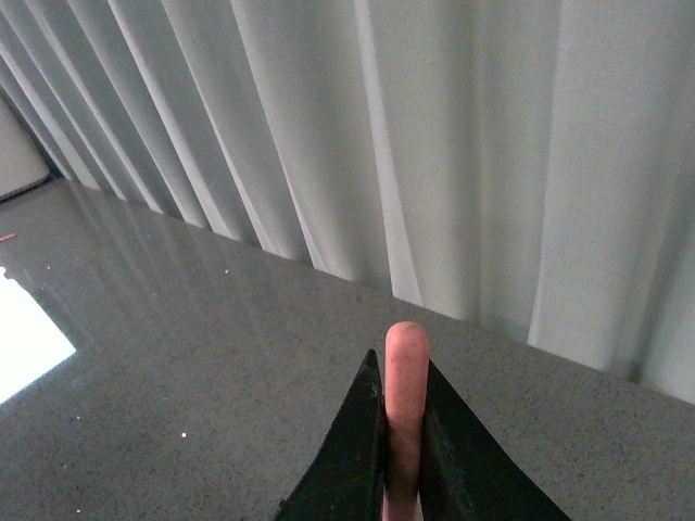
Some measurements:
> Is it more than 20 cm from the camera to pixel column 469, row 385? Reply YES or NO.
YES.
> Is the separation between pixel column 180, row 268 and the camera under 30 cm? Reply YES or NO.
NO.
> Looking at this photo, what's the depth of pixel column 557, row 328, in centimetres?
I'd estimate 46.9 cm.
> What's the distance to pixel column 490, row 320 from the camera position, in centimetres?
Its depth is about 59.5 cm.
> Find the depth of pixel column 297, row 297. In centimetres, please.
67.4 cm from the camera.
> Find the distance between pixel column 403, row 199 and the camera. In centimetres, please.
Estimated at 48.3 cm.
